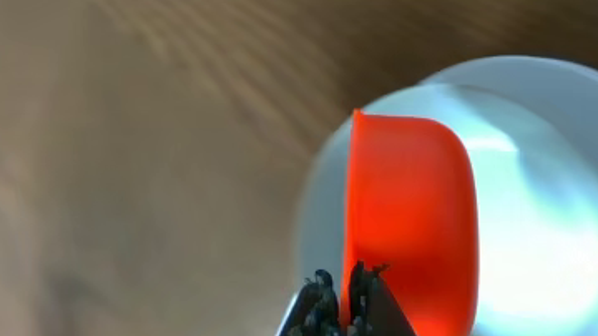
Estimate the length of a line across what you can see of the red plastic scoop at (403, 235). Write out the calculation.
Real size ≈ 3.1 cm
Edge pixels: (346, 232), (478, 239)
Size in the image = √((478 - 346)² + (239 - 232)²) = 132 px
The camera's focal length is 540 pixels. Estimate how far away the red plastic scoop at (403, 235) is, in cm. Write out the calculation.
Depth = focal length · real size / size in the image = 540 · 3.1 / 132 = 12.7 cm
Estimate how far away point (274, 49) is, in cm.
35.2
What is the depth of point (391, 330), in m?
0.073
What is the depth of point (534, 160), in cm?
20.8
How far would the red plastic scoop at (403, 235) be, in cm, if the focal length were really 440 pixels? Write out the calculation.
Depth = focal length · real size / size in the image = 440 · 3.1 / 132 = 10.3 cm
